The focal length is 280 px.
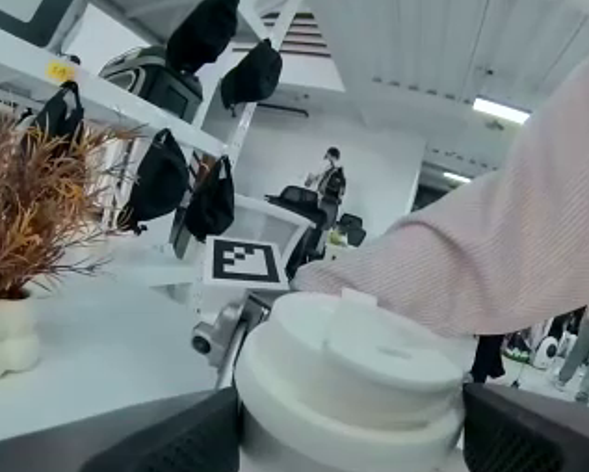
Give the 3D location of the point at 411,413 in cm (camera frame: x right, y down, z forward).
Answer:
(2.9, 4.6, 5.9)

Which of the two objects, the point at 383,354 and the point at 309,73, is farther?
the point at 309,73

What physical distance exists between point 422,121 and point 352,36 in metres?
1.94

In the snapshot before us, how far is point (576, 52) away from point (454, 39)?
107.9cm

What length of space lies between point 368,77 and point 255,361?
3860 millimetres

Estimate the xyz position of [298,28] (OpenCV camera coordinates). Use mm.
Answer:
(-49, -3144, 3802)

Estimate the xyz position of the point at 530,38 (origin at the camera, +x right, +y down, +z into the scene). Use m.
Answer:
(1.803, -1.673, 1.522)

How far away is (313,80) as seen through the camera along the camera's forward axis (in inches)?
144.18

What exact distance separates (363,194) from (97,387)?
4402mm

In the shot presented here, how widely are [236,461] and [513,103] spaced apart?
370.5 centimetres

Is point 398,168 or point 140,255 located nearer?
point 140,255

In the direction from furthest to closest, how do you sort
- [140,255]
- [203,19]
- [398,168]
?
1. [398,168]
2. [140,255]
3. [203,19]

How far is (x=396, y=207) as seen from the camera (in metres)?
4.26

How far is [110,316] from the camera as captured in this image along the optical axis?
1.320ft

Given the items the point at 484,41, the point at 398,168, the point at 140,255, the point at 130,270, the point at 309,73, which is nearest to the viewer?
the point at 130,270

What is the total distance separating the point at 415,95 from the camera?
10.407ft

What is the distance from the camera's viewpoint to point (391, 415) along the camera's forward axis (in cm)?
5.9

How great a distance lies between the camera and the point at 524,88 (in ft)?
6.87

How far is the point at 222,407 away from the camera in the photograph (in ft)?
0.24

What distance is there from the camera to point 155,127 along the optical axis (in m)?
0.65

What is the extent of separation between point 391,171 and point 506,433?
463.0cm

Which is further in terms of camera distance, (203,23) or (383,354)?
(203,23)

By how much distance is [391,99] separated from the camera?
11.160ft
